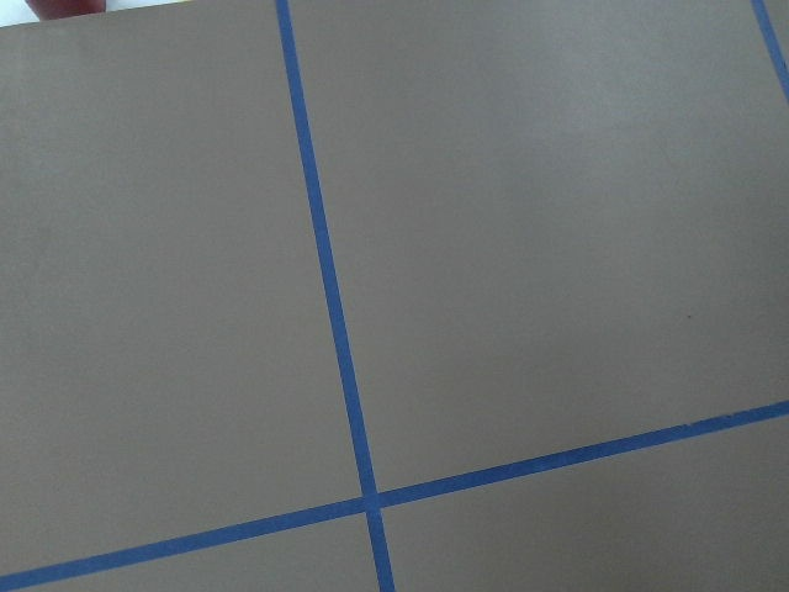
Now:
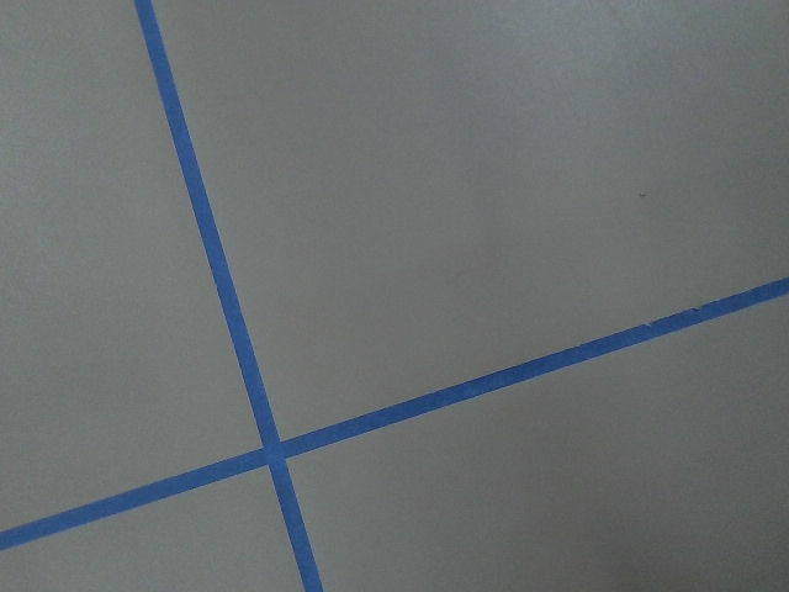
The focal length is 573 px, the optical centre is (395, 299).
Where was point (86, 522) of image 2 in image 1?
[207, 546]
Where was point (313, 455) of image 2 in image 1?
[408, 507]
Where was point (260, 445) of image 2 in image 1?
[360, 494]
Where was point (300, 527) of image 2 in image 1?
[392, 572]
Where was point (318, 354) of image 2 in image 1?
[417, 414]
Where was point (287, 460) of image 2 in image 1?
[382, 510]
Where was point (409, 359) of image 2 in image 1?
[502, 425]
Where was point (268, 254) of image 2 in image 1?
[376, 318]
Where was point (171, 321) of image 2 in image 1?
[288, 374]
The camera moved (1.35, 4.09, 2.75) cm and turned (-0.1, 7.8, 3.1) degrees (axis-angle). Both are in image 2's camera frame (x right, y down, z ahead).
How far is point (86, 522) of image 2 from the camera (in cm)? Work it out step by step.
Same point in image 1: (207, 546)
Lens distortion: small
With the camera's turn undone = (207, 546) rotated by (0.1, -7.8, -3.1) degrees = (131, 571)
Parallax in y = 571 - 522 = 49 px
Pixels from centre = 571 - 299 = 272 px
Depth = (focal length × move down - pixels from centre × move ahead) / parallax = (573 × 4.09 - 272 × 2.75) / 49 = (2343.57 - 748) / 49 = 1595.57 / 49 = 32.6 cm
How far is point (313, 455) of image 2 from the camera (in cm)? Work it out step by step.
Same point in image 1: (408, 507)
Lens distortion: small
With the camera's turn undone = (408, 507) rotated by (0.1, -7.8, -3.1) degrees = (341, 508)
Parallax in y = 508 - 455 = 53 px
Pixels from centre = 508 - 299 = 209 px
Depth = (focal length × move down - pixels from centre × move ahead) / parallax = (573 × 4.09 - 209 × 2.75) / 53 = (2343.57 - 574.75) / 53 = 1768.82 / 53 = 33.4 cm
